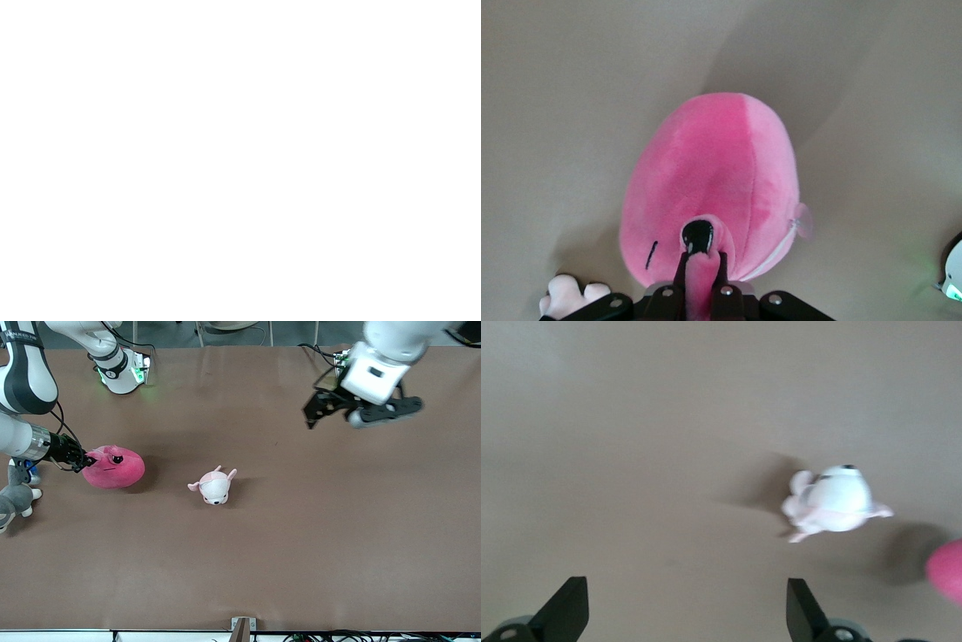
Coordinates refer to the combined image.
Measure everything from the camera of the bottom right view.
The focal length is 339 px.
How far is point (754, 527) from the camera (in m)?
0.68
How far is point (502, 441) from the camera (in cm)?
58.5
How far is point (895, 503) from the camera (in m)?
0.72
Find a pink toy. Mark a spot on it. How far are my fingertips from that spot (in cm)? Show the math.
Where the fingertips would meet: at (687, 598), depth ≈ 16.4 cm
Pink toy: at (960, 573), depth ≈ 67.2 cm
Ahead = object depth − fingertip depth = 67.2 − 16.4 = 50.8 cm
Right of the fingertips ≈ 51.7 cm
Down from the fingertips ≈ 14.5 cm
Straight-line distance = √(ahead² + right² + down²) = √(50.8² + 51.7² + 14.5²) = 73.9 cm
